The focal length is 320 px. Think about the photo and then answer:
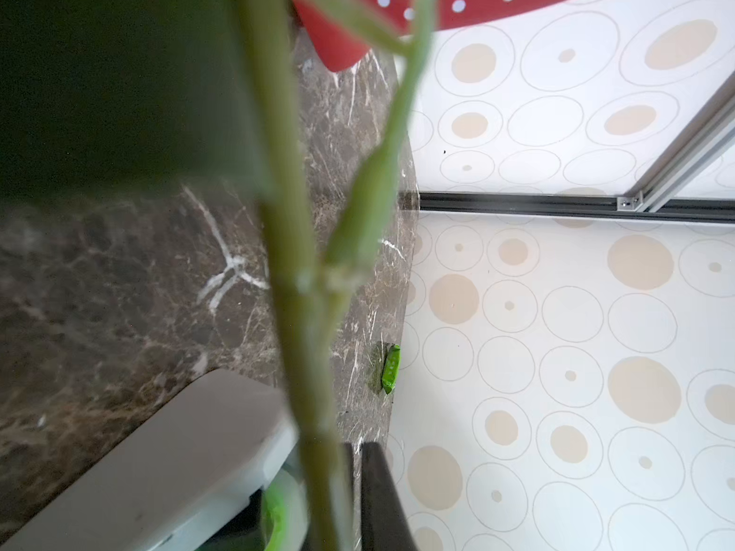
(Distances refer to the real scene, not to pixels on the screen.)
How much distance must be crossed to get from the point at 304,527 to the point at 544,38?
517mm

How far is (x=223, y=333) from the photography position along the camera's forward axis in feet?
0.51

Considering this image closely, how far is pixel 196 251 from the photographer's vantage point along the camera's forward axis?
133mm

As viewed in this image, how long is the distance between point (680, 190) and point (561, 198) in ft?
0.61

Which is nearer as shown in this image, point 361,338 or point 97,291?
point 97,291

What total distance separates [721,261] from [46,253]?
90.3 centimetres

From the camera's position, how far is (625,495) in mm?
547

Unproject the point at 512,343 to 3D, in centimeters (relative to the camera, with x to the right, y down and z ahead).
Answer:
(29.0, 12.9, 65.2)

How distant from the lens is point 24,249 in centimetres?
7.9

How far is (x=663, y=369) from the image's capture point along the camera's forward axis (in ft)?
1.91

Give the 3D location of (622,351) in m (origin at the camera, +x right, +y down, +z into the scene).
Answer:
(0.469, 0.132, 0.606)

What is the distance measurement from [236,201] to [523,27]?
424 mm

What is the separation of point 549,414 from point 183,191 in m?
0.69

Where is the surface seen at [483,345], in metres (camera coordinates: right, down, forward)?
(0.235, 0.136, 0.663)

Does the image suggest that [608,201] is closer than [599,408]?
No

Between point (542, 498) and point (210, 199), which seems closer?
point (210, 199)

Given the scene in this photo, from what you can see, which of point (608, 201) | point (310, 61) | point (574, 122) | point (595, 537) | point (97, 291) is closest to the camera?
point (97, 291)

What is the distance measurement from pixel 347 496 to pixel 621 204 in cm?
78.0

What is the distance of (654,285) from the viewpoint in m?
0.62

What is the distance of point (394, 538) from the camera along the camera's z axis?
61 millimetres

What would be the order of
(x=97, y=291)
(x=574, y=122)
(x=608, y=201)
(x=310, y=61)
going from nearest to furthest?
1. (x=97, y=291)
2. (x=310, y=61)
3. (x=574, y=122)
4. (x=608, y=201)

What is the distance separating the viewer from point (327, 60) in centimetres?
19.1

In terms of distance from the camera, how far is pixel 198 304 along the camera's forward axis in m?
0.14
